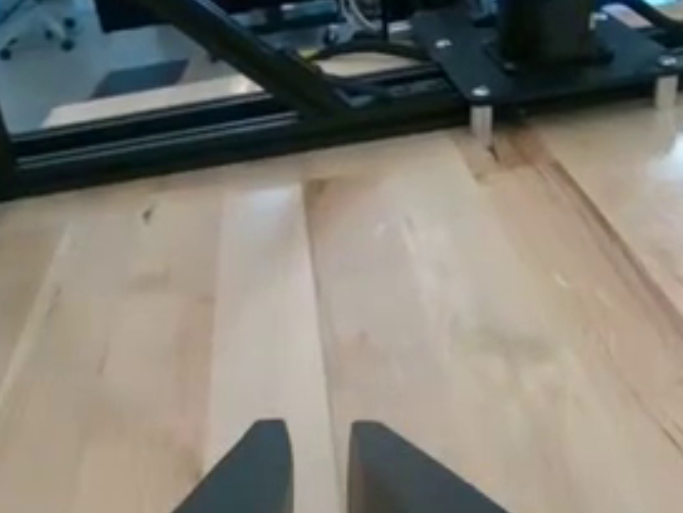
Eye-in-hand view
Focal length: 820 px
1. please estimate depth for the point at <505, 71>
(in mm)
~506 mm
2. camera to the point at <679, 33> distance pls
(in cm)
~55.3 cm
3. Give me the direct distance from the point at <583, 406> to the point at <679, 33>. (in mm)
~355 mm
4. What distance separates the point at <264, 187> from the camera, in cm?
~47.2 cm
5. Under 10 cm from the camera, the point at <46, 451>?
nope
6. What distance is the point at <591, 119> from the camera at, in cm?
~49.6 cm
